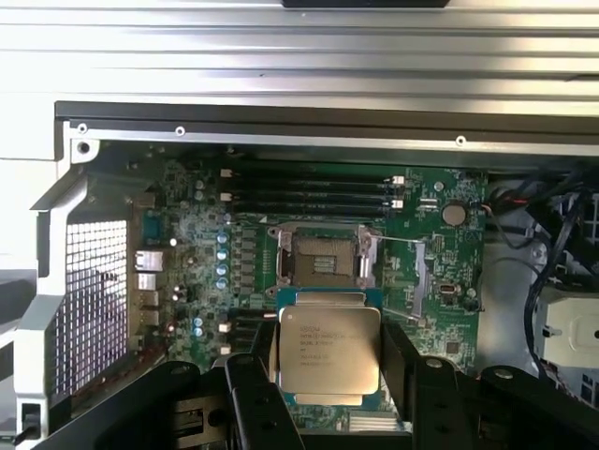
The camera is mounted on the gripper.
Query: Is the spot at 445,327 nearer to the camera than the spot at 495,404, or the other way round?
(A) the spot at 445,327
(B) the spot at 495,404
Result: (B) the spot at 495,404
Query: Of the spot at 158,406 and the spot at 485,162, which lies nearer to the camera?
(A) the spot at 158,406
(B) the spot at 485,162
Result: (A) the spot at 158,406
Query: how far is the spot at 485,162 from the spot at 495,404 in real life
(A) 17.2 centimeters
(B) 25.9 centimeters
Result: (B) 25.9 centimeters
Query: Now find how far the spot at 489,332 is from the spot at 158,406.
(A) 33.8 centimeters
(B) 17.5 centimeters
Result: (A) 33.8 centimeters
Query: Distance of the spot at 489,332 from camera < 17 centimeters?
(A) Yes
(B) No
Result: (B) No
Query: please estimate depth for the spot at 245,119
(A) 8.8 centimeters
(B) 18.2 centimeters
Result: (B) 18.2 centimeters
